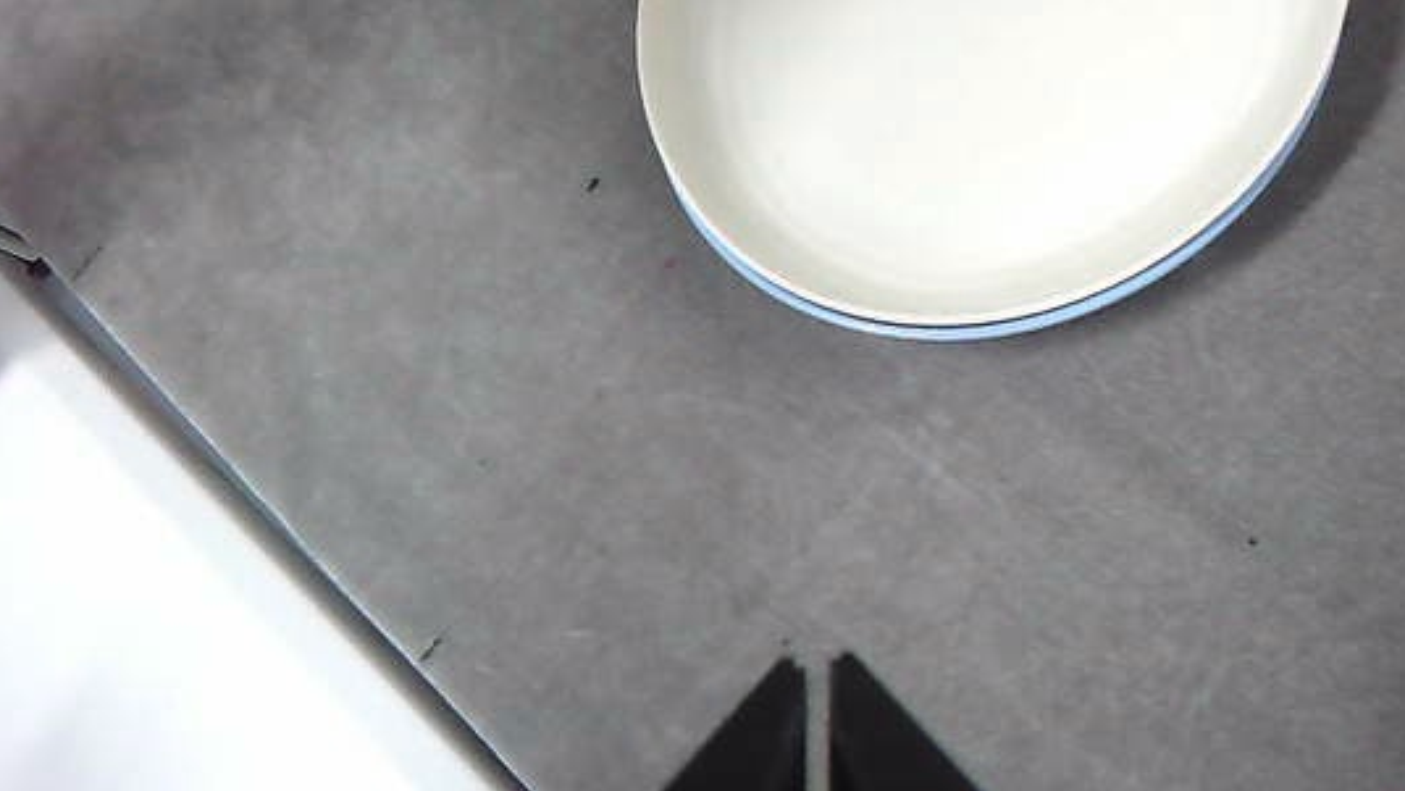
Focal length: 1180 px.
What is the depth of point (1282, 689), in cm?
29.2
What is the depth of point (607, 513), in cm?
35.9
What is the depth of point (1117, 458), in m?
0.319
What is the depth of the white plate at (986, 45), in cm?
33.6
